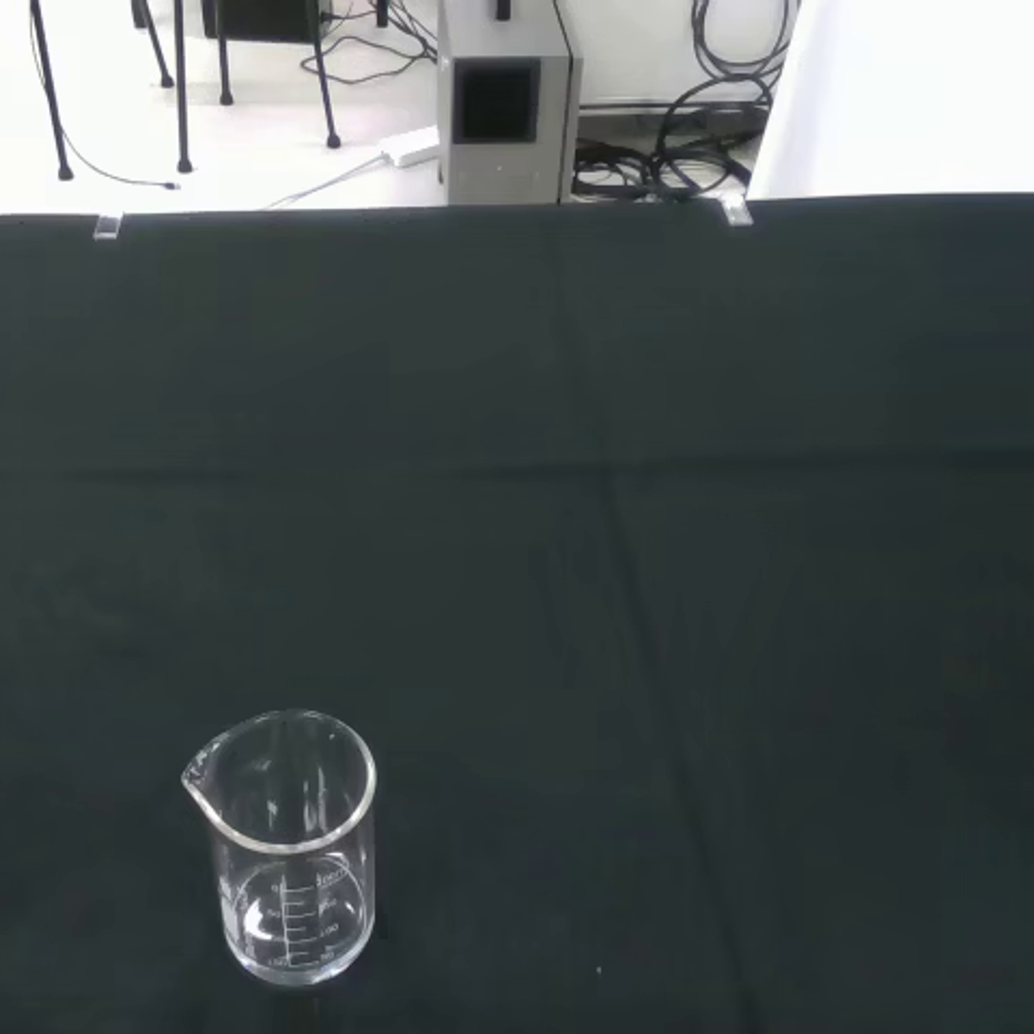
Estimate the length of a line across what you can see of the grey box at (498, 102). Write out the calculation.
Real size ≈ 22.8 cm
Endpoints: (440, 102), (578, 102)
Apparent size = 578 - 440 = 138 px
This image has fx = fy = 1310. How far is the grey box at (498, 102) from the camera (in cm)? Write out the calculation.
Depth = focal length * real size / apparent size = 1310 * 22.8 / 138 = 216.4 cm
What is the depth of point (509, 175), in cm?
226.1
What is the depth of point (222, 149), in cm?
275.2
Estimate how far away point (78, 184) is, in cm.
257.4
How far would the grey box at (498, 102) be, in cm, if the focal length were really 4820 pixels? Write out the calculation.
Depth = focal length * real size / apparent size = 4820 * 22.8 / 138 = 796.3 cm
